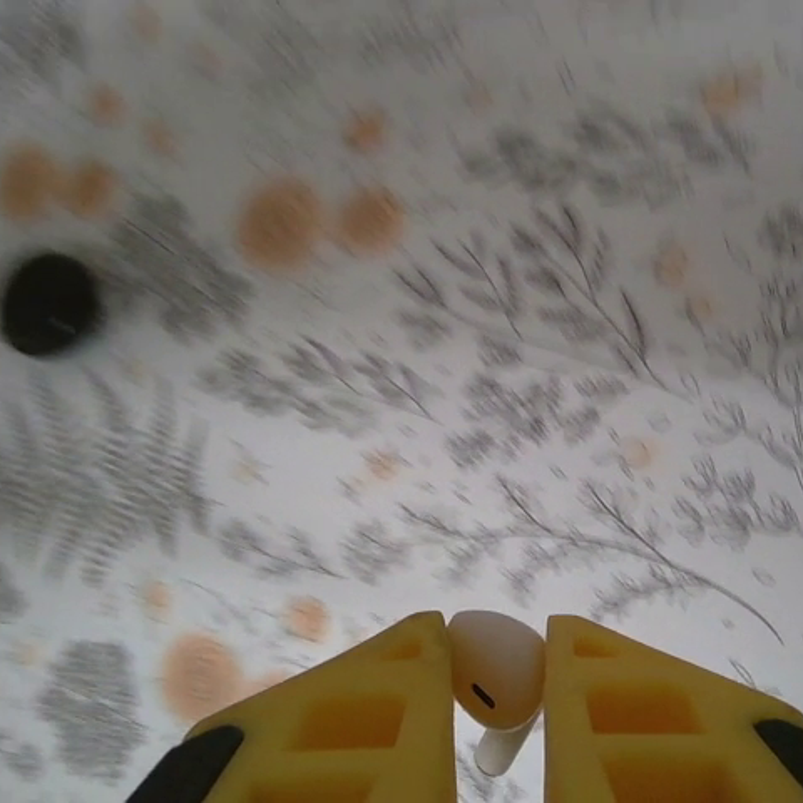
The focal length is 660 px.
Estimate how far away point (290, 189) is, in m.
0.274
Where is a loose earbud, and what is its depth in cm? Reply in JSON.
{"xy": [494, 661], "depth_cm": 9.2}
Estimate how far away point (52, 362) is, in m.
0.304
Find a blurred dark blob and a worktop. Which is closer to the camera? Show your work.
Blurred dark blob: at (49, 301), depth ~ 28.3 cm
Worktop: at (651, 251), depth ~ 23.3 cm
Depths: 23.3 < 28.3
Closer to the camera: worktop
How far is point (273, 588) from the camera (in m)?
0.266
